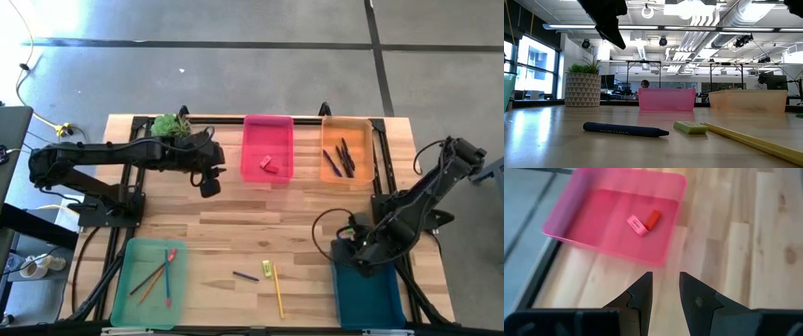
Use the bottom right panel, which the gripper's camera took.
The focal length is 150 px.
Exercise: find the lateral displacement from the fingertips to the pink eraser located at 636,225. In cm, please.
5.1 cm left
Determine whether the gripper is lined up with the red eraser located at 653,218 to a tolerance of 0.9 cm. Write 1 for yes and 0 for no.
0
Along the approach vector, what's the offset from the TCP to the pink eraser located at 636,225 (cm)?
24.1 cm
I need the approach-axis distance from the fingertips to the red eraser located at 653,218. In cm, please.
24.6 cm
